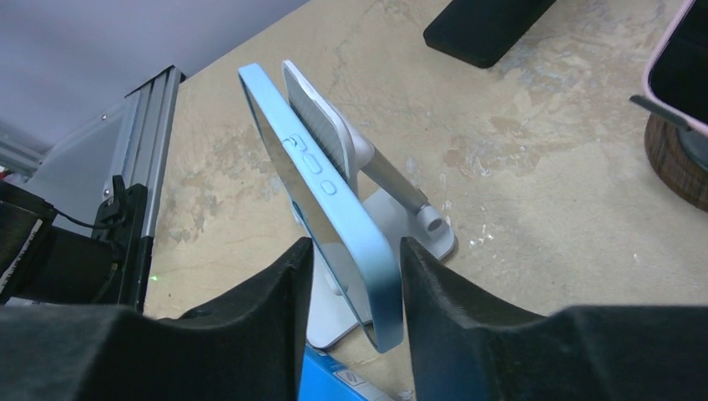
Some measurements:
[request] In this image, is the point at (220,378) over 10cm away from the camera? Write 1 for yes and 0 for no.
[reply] 0
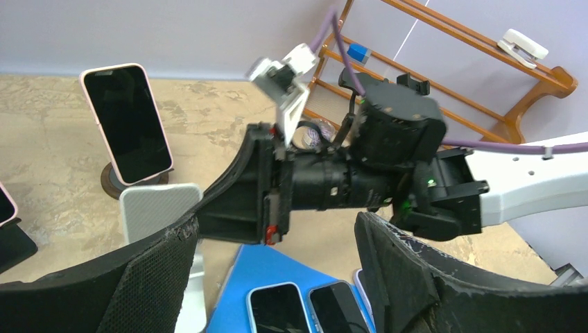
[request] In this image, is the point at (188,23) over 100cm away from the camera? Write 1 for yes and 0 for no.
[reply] 0
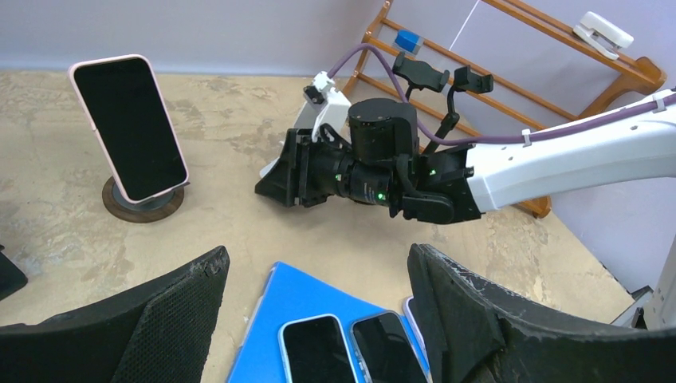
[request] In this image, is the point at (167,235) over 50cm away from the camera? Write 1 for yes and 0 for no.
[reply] 0
